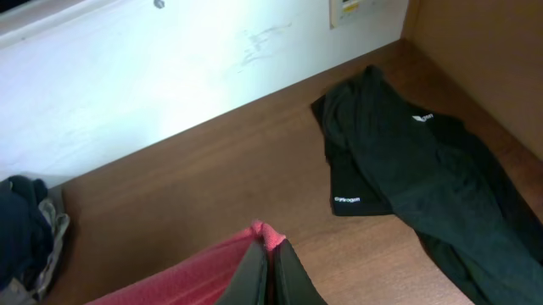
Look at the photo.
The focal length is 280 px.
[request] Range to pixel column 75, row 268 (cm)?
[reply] About 63.3 cm from the camera.
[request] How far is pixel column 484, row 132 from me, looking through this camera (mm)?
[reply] That's 601 mm.
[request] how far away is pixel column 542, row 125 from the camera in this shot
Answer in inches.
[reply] That's 20.7 in.
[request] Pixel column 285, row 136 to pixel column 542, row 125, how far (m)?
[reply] Estimated: 0.516 m.
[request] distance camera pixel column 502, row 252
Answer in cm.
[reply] Pixel column 502, row 252 sits about 46.9 cm away.
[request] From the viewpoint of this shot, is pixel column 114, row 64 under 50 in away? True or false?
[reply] true
